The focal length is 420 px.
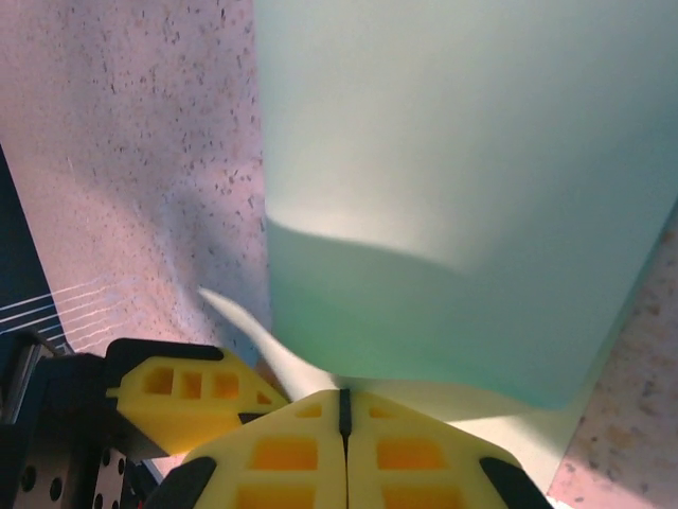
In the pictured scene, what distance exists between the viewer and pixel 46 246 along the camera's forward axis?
512 millimetres

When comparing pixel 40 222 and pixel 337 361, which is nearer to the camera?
pixel 337 361

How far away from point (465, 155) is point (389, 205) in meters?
0.02

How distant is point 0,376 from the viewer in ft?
0.43

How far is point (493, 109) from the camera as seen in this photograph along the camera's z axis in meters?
0.07

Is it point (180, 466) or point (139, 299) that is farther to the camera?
point (139, 299)

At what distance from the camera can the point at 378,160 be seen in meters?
0.10

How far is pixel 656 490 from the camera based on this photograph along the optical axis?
0.238 feet

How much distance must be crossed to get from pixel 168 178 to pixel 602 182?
168mm

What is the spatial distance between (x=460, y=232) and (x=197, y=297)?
5.86 inches

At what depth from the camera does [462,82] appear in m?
0.08

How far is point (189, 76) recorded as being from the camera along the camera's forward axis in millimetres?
145

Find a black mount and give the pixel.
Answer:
[32, 467]

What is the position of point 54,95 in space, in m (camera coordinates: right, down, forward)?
(-0.195, -0.111, 0.280)

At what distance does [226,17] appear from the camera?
12.0cm

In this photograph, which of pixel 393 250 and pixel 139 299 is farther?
pixel 139 299

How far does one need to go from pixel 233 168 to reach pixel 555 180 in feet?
0.34

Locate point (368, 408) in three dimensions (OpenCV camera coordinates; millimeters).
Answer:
(5, 29, 80)
